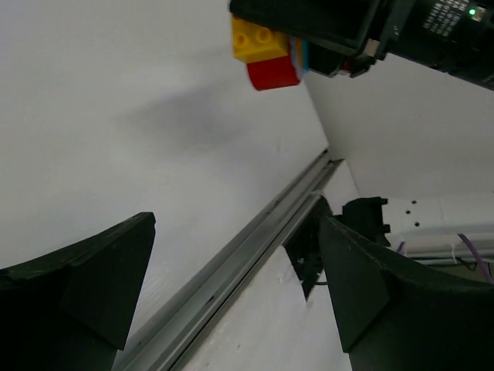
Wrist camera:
the yellow brick sideways correction - 1 cm to the right.
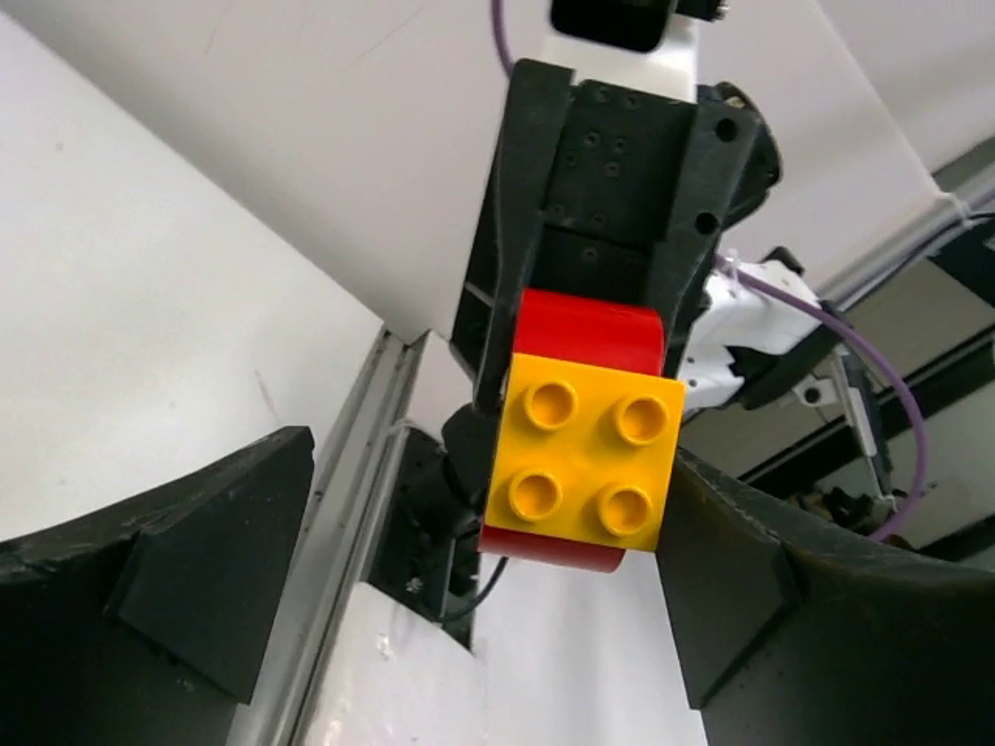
the yellow brick sideways correction - 2 cm to the right.
